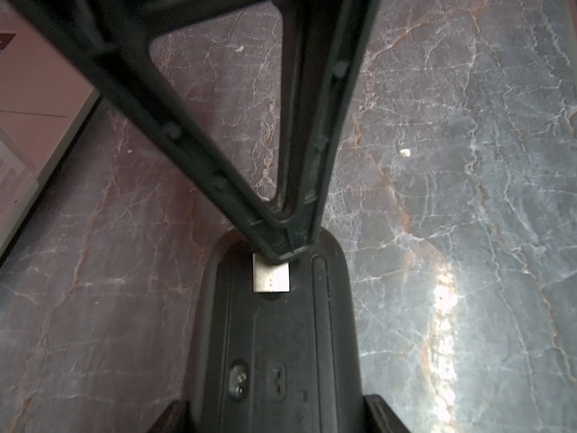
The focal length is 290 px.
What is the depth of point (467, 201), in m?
0.12
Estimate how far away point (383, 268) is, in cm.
11.8
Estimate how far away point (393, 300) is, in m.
0.11
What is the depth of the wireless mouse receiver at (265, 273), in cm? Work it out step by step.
Real span ≈ 1.2 cm
Edge pixels: (252, 273), (289, 273)
Span in the image = 289 - 252 = 37 px
Distance = focal length * real span / span in the image = 290 * 1.2 / 37 = 9.4 cm
